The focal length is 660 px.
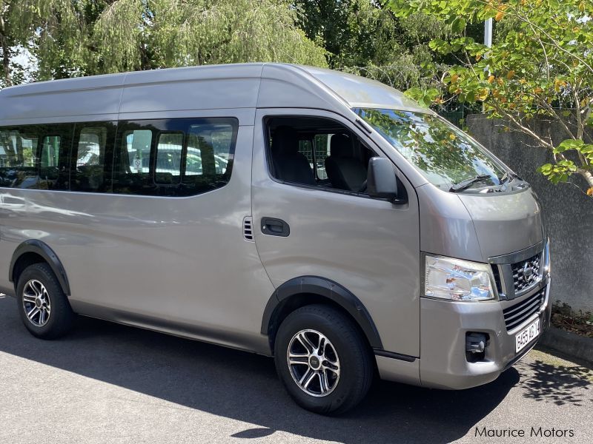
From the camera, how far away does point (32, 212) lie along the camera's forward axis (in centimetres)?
617

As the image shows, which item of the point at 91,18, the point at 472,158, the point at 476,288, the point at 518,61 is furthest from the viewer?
the point at 91,18

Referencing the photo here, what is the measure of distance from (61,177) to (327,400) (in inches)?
128

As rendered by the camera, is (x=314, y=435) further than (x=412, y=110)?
No

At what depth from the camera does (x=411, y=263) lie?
155 inches

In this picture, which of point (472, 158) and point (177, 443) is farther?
point (472, 158)

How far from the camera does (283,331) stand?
451 cm

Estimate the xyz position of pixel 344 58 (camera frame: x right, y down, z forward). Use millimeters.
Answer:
(2121, -7250, 29422)

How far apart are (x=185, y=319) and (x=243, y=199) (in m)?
1.12

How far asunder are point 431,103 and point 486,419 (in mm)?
2688

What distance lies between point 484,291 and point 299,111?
1.69 m

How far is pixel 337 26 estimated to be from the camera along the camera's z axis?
31.2 meters

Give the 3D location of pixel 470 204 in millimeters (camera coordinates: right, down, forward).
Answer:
(1035, -104, 3949)

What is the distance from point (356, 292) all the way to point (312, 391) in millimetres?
813

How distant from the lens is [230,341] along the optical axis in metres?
4.89

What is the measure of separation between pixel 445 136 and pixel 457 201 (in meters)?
1.10

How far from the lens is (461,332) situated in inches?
150

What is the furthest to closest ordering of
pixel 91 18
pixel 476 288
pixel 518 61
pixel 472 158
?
pixel 91 18 > pixel 518 61 > pixel 472 158 > pixel 476 288

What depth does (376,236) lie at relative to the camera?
13.3 feet

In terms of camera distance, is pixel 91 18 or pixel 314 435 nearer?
pixel 314 435

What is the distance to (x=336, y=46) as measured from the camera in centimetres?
3092

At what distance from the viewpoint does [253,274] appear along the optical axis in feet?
15.2

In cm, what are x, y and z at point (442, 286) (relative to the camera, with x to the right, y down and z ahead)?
(85, 38, 386)
